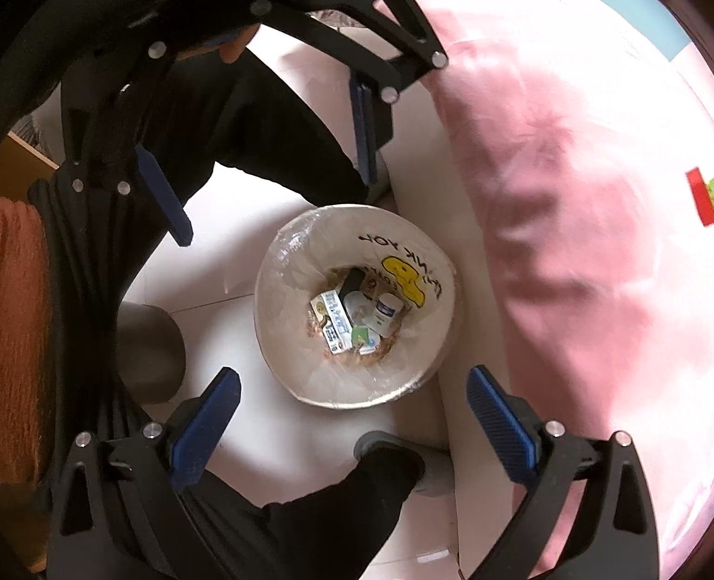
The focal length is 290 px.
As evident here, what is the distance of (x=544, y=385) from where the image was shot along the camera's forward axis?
102 mm

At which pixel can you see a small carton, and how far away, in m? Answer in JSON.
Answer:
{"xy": [332, 323], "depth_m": 0.547}

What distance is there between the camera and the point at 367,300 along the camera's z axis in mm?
556

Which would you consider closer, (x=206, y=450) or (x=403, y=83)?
(x=206, y=450)

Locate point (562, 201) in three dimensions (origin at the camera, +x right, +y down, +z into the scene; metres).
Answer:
(0.084, -0.036, 0.089)

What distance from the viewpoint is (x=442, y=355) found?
1.020ft

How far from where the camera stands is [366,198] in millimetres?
595

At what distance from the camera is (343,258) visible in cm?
50.7

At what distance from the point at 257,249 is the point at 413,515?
0.75 m

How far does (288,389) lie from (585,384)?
291mm

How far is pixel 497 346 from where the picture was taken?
0.913 ft

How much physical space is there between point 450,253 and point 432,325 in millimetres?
102

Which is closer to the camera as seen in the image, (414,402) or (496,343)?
(496,343)

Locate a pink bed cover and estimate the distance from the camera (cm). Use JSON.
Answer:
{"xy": [587, 230], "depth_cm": 8.2}

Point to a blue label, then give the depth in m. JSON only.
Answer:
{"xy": [387, 311], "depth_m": 0.531}

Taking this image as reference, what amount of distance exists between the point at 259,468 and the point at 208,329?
0.36 meters

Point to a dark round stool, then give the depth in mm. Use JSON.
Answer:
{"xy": [148, 355], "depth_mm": 477}

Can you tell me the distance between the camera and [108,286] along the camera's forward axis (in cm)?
23.5

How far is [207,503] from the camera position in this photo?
19.2 centimetres

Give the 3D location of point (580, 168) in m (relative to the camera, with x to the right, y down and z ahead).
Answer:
(0.091, -0.050, 0.080)
